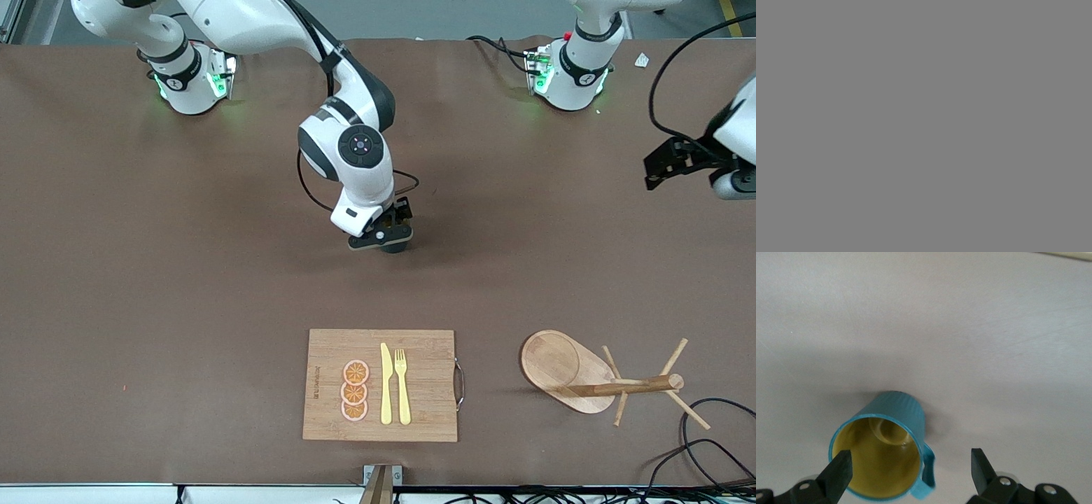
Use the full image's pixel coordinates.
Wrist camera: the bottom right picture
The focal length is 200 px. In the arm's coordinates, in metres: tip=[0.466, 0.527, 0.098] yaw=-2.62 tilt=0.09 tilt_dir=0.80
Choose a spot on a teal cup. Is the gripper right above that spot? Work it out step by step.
Teal cup: pixel (885, 455)
Going straight down, the gripper lands at: (918, 429)
Error right in the picture ≈ -0.042 m
Error up in the picture ≈ -0.039 m
Picture right, in the arm's axes = (cos(yaw), sin(yaw)) = (cos(-2.62), sin(-2.62)) = (-0.867, -0.498)
Picture up, in the arm's axes = (-sin(yaw), cos(yaw)) = (0.498, -0.867)
Move = error right × picture right + error up × picture up = -0.042 × (-0.867, -0.498) + (-0.039) × (0.498, -0.867) = (0.017, 0.055) m
Goal = tip + move = (0.466, 0.527) + (0.017, 0.055) = (0.483, 0.582) m
Length of the move = √(0.017² + 0.055²) = 0.058 m
Lined up (within 0.02 m)? 0.058 ≥ 0.02, so no
